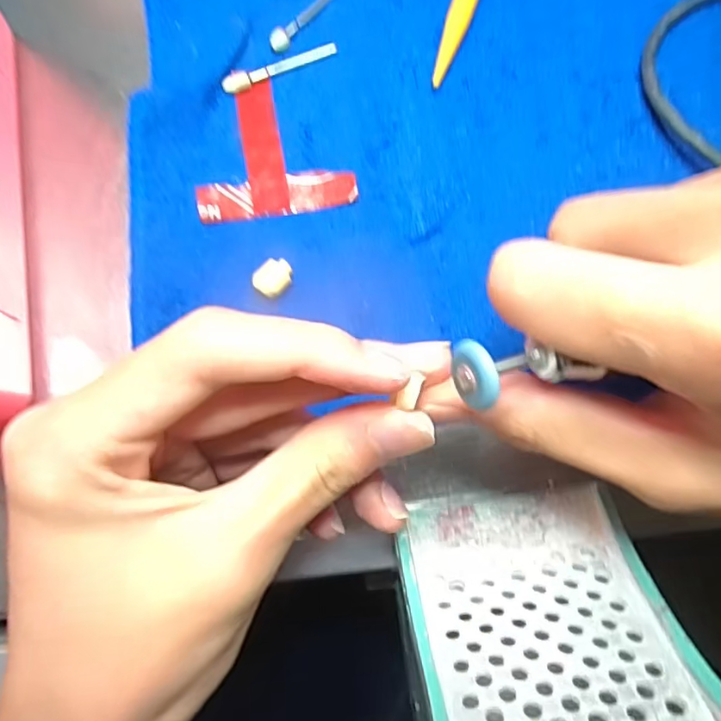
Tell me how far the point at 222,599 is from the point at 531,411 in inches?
3.32

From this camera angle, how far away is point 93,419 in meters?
0.127

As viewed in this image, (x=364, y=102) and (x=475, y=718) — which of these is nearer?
(x=475, y=718)

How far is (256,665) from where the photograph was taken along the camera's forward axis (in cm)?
32.2

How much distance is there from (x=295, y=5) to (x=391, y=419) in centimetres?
18.3

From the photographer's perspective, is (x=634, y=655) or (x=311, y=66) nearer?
(x=634, y=655)

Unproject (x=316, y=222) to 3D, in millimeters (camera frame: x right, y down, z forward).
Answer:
(-16, -52, 217)

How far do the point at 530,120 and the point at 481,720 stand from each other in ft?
0.665

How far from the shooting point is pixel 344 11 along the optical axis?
0.231 metres

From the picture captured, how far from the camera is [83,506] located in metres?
0.130

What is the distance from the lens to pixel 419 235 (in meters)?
0.215

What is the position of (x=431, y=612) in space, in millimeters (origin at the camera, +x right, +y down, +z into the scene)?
(21, 76, 177)

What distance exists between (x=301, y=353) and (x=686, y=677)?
0.130 meters

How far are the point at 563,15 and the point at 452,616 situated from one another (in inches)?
9.06

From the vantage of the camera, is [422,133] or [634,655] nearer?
[634,655]

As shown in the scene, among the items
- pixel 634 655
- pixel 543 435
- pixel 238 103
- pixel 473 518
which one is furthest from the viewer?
pixel 238 103

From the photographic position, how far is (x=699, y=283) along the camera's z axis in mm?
103

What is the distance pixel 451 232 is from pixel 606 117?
7.8cm

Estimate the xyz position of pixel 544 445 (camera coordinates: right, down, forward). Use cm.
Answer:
(4.4, 2.0, 13.9)

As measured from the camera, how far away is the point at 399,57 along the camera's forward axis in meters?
0.228

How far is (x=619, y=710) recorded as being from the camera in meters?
0.147

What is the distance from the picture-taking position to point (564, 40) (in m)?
0.230

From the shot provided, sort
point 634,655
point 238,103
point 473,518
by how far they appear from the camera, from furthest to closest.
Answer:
point 238,103
point 473,518
point 634,655
